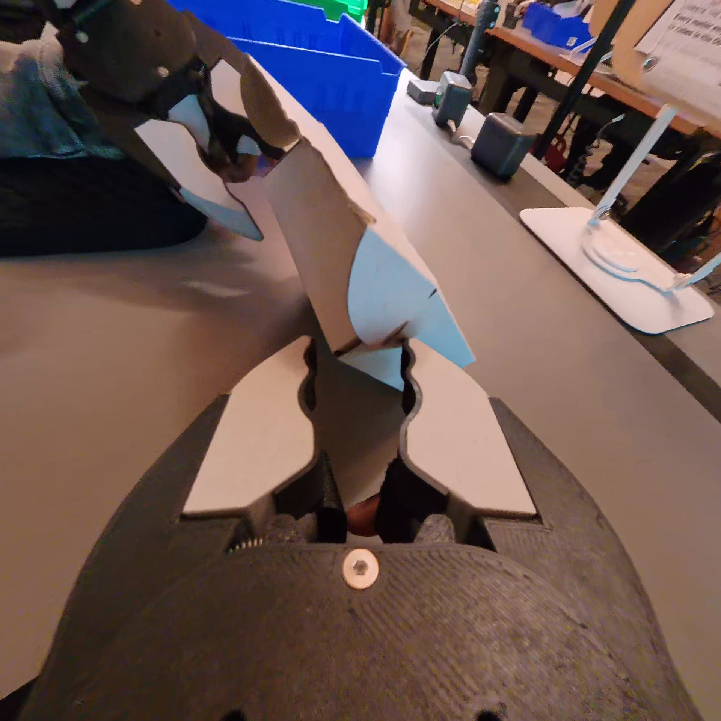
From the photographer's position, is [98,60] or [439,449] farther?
[98,60]

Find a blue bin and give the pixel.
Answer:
[332, 89]

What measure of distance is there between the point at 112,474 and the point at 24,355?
0.333ft

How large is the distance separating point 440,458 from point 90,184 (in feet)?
1.148

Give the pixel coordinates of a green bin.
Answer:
[339, 6]

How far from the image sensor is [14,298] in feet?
0.677

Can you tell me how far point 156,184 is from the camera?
0.887 ft

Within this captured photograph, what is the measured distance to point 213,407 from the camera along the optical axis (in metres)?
0.088

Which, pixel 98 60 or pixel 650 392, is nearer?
pixel 98 60

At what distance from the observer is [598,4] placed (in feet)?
4.434

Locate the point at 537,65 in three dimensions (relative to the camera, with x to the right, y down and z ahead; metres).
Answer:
(0.944, -1.571, 1.609)

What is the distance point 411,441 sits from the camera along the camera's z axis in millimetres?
78

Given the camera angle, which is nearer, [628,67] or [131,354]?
[131,354]

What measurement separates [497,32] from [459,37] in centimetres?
43.1

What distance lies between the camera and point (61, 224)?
22.5cm

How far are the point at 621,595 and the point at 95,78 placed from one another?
0.313 metres

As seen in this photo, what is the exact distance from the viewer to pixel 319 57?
31.0 cm

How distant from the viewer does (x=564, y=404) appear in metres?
0.247

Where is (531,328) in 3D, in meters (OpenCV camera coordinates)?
(0.166, -0.031, 0.293)
